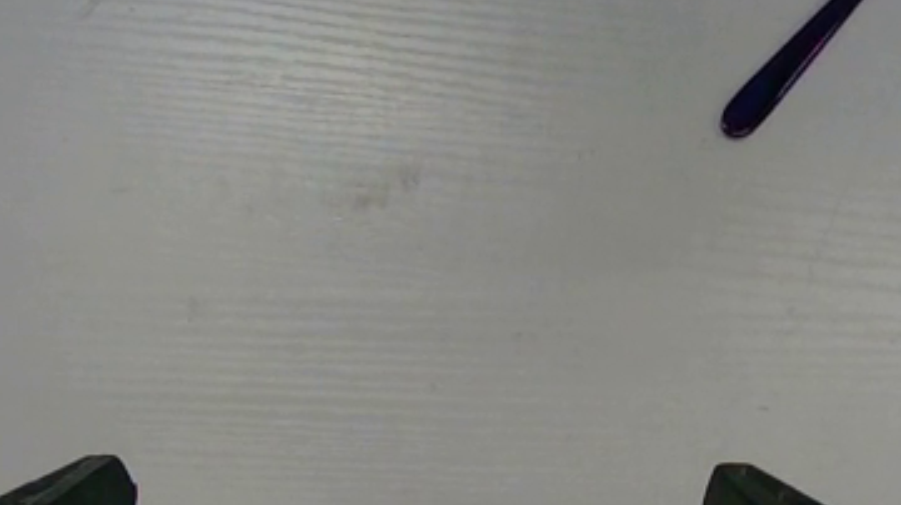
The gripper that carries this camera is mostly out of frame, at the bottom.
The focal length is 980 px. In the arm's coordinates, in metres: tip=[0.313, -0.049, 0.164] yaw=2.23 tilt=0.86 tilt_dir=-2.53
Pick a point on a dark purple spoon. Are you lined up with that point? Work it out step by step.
Dark purple spoon: at (772, 81)
Going straight down, the gripper lands at: (412, 413)
Gap right in the picture ≈ 0.108 m
Gap up in the picture ≈ 0.101 m
Picture right, in the arm's axes = (cos(yaw), sin(yaw)) = (cos(2.23), sin(2.23)) = (-0.612, 0.790)
Picture up, in the arm's axes = (-sin(yaw), cos(yaw)) = (-0.790, -0.612)
Move = gap right × picture right + gap up × picture up = 0.108 × (-0.612, 0.790) + 0.101 × (-0.790, -0.612) = (-0.146, 0.024) m
New position = tip + move = (0.313, -0.049) + (-0.146, 0.024) = (0.167, -0.025) m
Length of the move = √((-0.146)² + 0.024²) = 0.148 m
Lined up (within 0.02 m)? 0.148 ≥ 0.02, so no
